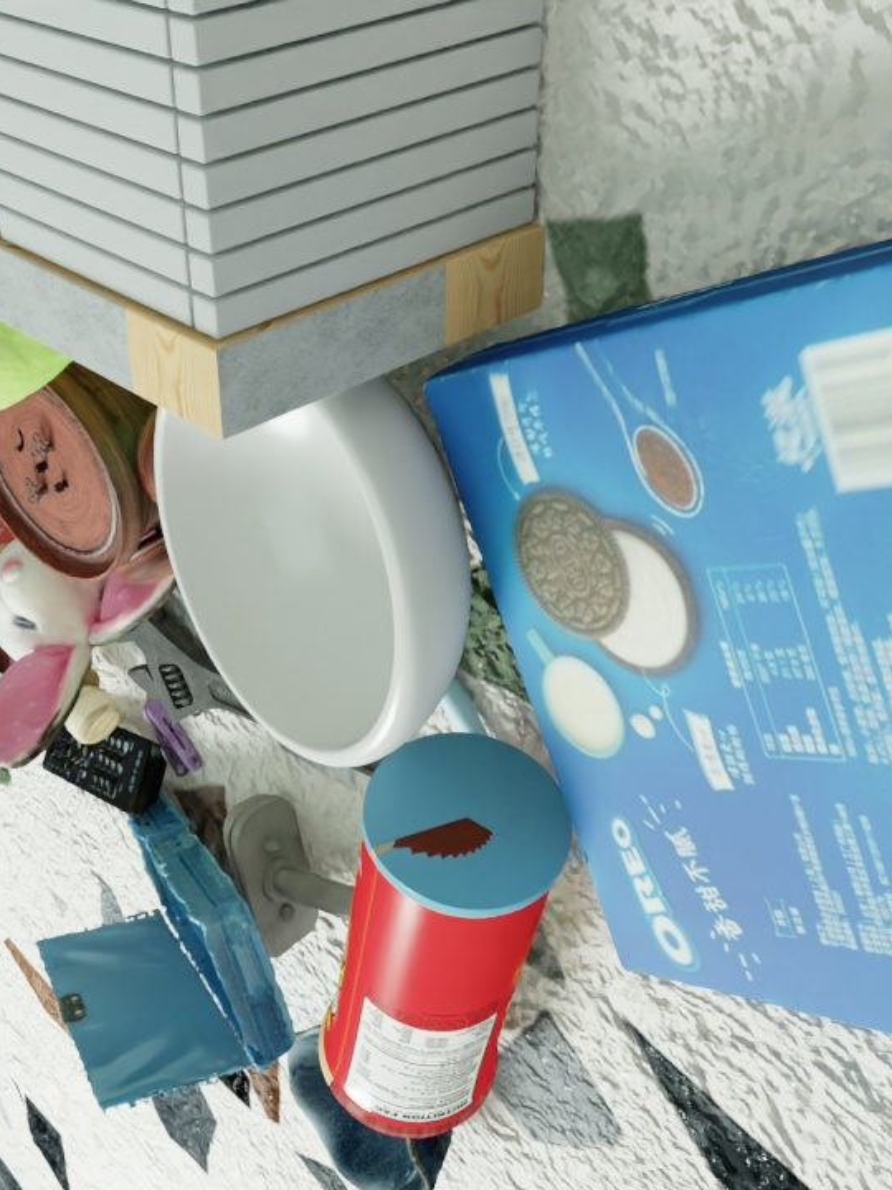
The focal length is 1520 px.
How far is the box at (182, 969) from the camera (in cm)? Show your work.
Edge pixels: (161, 795), (269, 1067)
Actual span parallel to the image plane ≈ 16.3 cm
Apparent span = √((269 - 161)² + (1067 - 795)²) = 293 px
Distance = focal length × actual span / apparent span = 1520 × 16.3 / 293 = 84.6 cm
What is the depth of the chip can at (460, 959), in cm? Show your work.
Edge pixels: (501, 740), (370, 1128)
Actual span parallel to the image plane ≈ 17.9 cm
Apparent span = √((501 - 370)² + (1128 - 740)²) = 410 px
Distance = focal length × actual span / apparent span = 1520 × 17.9 / 410 = 66.4 cm
